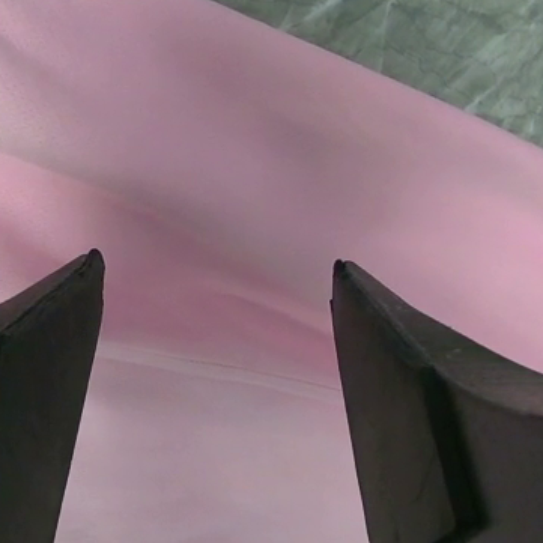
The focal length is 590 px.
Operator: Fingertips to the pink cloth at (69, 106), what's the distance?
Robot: 6.7 centimetres
